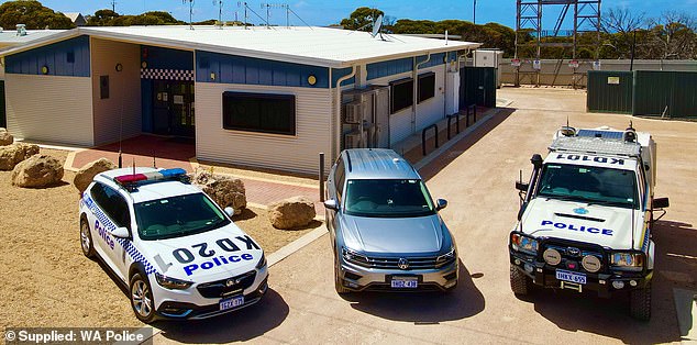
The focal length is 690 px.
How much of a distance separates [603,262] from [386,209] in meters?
3.35

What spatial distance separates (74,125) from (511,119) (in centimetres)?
1829

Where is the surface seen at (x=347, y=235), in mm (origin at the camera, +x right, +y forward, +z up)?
(-8, 9898, -910)

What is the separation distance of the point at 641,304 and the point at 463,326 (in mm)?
2360

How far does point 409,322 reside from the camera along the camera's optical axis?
9.09m

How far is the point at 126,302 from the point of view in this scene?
9.56m

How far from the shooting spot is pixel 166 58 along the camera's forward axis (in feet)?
75.5

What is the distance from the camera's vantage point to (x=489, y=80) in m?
34.6

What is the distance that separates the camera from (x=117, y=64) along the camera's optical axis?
22094 mm

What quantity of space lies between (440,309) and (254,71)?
10.6 metres

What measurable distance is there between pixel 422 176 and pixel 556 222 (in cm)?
880

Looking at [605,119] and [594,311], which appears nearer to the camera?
[594,311]

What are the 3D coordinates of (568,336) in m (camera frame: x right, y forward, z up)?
(2.80, 8.73, -2.09)

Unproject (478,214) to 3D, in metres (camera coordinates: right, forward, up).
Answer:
(2.74, 14.46, -0.89)

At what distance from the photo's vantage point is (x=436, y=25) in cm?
7200

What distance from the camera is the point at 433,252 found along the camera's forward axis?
9484 millimetres

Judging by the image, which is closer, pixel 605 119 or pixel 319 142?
pixel 319 142

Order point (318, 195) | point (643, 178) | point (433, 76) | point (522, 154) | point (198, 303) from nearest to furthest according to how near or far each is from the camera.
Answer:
point (198, 303)
point (643, 178)
point (318, 195)
point (522, 154)
point (433, 76)

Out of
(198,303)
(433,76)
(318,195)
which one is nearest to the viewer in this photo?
(198,303)

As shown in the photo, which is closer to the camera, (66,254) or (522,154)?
(66,254)

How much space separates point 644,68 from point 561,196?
37.4 meters

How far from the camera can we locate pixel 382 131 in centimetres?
2097

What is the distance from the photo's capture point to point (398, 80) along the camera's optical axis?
23.3 m
